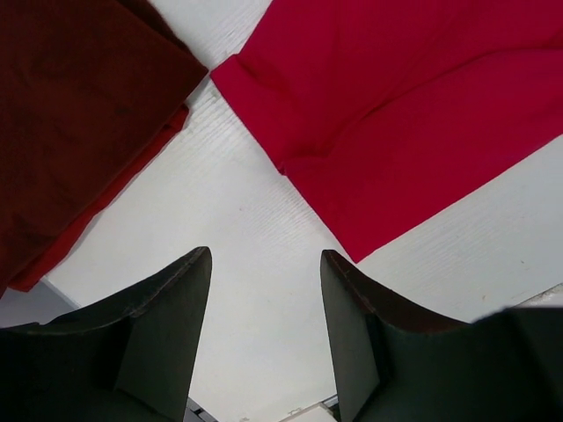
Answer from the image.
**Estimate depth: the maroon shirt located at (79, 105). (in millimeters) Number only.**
241

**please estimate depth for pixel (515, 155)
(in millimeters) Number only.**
271

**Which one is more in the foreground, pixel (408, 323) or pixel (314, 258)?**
pixel (408, 323)

